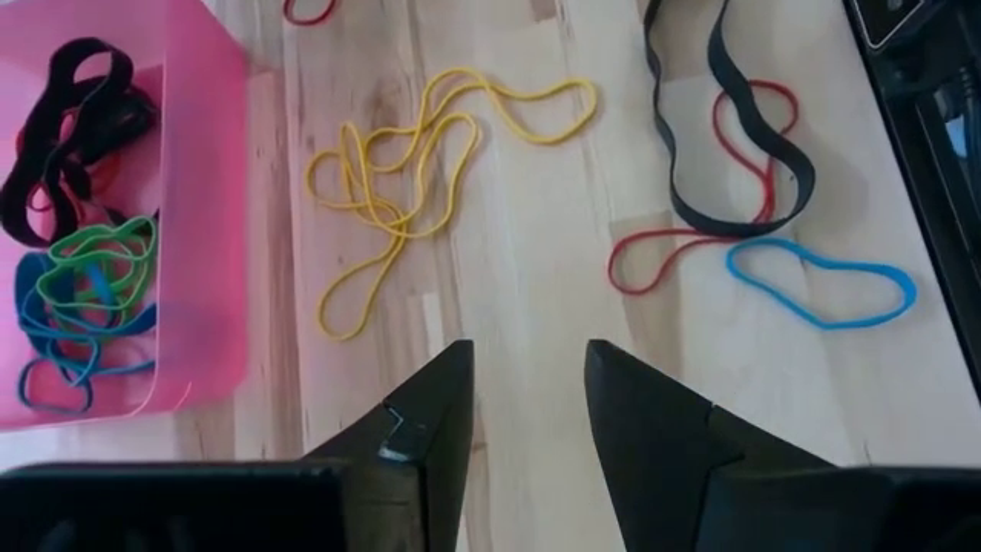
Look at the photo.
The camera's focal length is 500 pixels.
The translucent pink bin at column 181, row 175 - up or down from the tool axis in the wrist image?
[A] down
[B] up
B
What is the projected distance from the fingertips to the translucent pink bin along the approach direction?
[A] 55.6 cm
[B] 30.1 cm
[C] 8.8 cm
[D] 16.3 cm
D
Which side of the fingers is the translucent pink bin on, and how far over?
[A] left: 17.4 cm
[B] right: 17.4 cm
A
